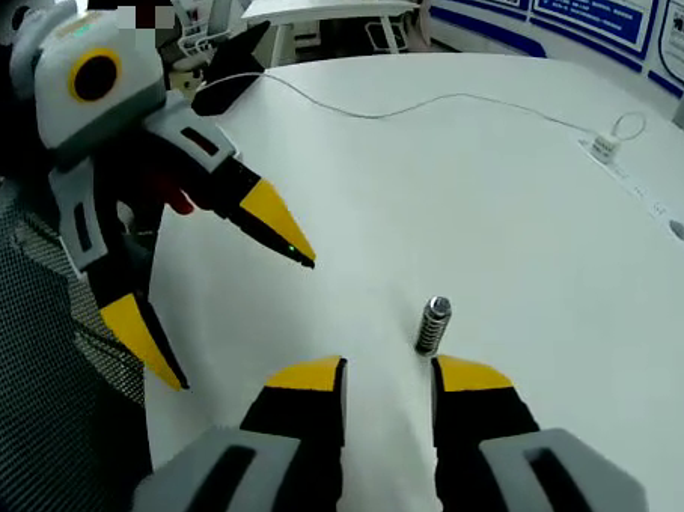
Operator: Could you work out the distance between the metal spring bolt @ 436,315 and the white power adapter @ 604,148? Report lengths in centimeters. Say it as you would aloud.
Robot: forty centimetres
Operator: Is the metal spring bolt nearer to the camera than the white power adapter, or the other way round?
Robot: the metal spring bolt
